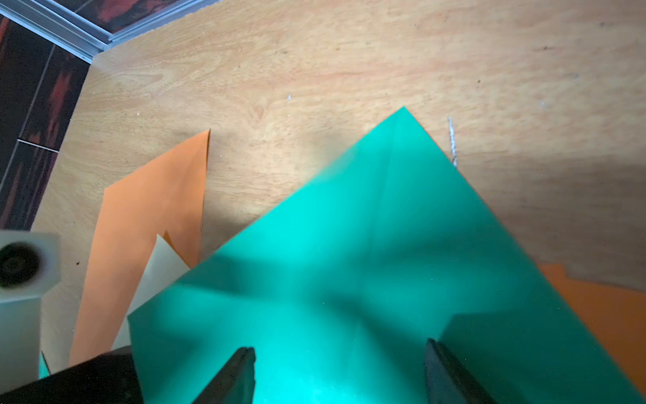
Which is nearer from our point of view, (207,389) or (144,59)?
(207,389)

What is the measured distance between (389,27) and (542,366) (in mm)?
150

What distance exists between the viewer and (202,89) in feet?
0.792

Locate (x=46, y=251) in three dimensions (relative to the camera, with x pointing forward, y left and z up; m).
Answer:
(0.139, 0.138, -0.023)

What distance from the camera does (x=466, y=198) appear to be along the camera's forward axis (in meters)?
0.097

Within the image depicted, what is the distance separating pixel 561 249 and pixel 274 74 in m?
0.181

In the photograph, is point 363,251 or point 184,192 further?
point 184,192

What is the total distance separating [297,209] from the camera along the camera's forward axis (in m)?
0.140

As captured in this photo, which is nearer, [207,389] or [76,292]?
[207,389]

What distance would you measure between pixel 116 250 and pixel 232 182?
164mm

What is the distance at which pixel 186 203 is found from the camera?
0.692 feet

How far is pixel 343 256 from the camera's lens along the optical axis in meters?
0.114

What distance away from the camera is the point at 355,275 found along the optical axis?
0.358ft

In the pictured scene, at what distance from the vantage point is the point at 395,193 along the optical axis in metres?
0.110

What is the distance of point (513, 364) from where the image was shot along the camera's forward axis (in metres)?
0.077

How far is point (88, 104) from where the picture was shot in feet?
1.439

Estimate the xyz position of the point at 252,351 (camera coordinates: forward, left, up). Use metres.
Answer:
(0.095, 0.025, -0.049)

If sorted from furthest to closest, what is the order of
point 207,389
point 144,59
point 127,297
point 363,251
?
point 144,59 > point 127,297 > point 363,251 > point 207,389

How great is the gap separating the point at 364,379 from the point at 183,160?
20.8cm

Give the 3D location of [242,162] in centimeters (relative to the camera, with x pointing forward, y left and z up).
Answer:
(18.5, 5.4, 2.5)

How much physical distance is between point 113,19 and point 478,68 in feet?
1.962

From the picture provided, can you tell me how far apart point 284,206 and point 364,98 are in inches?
2.66

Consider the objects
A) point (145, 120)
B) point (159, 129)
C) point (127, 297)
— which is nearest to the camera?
point (127, 297)
